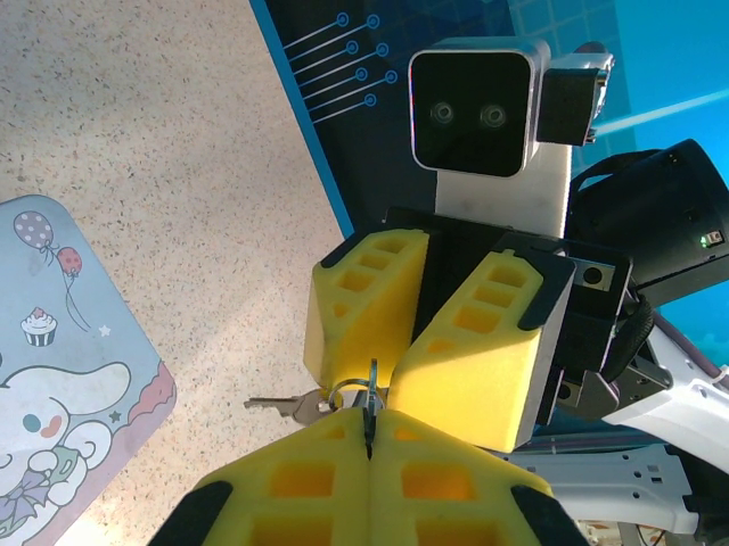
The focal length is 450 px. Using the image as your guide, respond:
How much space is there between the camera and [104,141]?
326 millimetres

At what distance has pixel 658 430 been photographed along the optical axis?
11.46 inches

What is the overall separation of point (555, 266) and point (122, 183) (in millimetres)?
319

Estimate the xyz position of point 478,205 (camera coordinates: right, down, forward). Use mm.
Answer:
(44, -26, 171)

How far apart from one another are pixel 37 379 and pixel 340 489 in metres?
0.182

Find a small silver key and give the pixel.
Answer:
(277,402)

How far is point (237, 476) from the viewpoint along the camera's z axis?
0.064 metres

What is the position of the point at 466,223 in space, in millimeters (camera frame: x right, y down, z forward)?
(38, -18, 166)

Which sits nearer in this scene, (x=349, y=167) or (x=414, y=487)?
(x=414, y=487)

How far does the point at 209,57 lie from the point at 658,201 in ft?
1.449

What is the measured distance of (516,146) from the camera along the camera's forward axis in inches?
5.83

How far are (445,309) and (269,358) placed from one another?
1.179 feet

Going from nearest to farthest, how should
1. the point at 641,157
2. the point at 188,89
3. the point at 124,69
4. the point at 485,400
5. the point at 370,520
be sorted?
the point at 370,520
the point at 485,400
the point at 641,157
the point at 124,69
the point at 188,89

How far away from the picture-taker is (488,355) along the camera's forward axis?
103 mm

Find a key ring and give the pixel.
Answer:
[370, 400]

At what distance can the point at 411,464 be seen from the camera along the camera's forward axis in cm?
6.9

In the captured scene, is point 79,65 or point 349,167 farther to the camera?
point 349,167

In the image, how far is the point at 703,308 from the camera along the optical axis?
638 mm

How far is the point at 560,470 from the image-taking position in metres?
0.424
